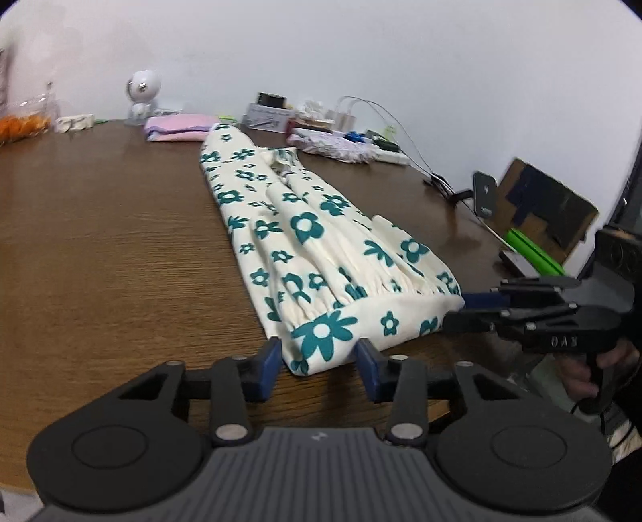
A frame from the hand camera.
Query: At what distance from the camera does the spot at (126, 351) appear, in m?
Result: The depth is 0.142 m.
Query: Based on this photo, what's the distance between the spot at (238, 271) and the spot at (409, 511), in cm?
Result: The distance is about 21.5 cm.
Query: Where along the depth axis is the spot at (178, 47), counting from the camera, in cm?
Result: Somewhere near 52.2 cm.
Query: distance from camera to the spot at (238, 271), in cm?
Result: I'd estimate 23.1 cm.
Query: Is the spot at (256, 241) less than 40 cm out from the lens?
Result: yes
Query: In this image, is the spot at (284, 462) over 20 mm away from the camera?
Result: yes
